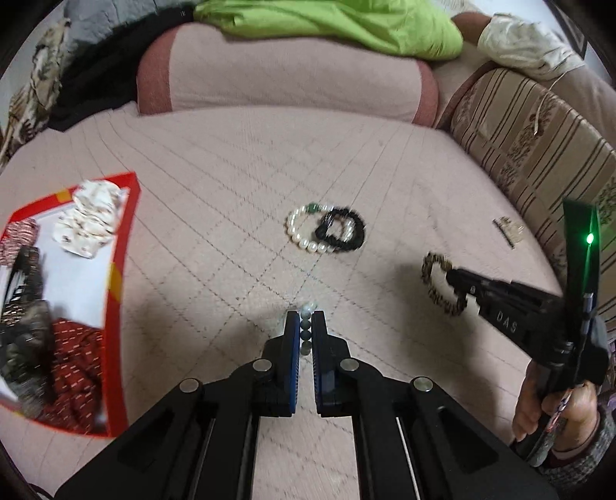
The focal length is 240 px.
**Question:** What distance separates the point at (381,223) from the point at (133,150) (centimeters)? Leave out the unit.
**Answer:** 38.9

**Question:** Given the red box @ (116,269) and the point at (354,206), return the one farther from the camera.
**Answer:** point at (354,206)

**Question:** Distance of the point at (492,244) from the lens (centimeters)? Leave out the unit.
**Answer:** 29.8

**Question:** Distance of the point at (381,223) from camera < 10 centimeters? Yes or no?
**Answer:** no

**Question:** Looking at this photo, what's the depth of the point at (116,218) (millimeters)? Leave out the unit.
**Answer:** 176

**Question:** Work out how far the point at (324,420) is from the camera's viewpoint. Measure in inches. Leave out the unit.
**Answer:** 5.6

